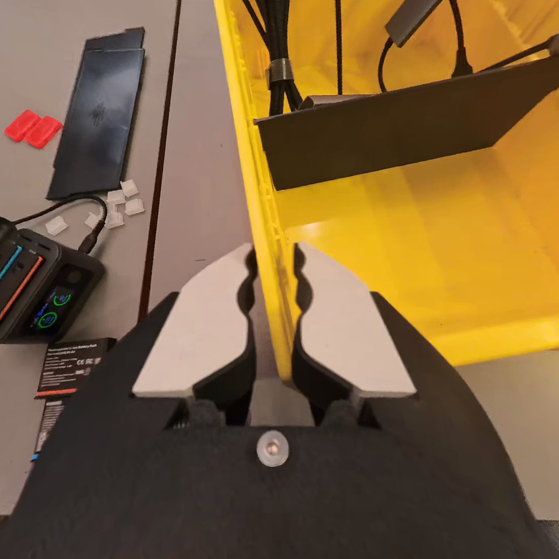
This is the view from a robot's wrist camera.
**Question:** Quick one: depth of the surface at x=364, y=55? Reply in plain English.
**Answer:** Roughly 0.245 m from the viewpoint.

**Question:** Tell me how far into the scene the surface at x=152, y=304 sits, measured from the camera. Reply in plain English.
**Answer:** 0.205 m, roughly.

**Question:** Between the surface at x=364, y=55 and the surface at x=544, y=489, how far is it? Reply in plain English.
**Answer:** Just about 0.358 m.

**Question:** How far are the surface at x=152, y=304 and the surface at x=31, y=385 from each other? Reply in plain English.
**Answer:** About 0.116 m apart.

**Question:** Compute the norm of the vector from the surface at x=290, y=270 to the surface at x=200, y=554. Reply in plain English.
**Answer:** Roughly 0.152 m.

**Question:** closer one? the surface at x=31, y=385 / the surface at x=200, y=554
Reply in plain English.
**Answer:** Looks like the surface at x=200, y=554.

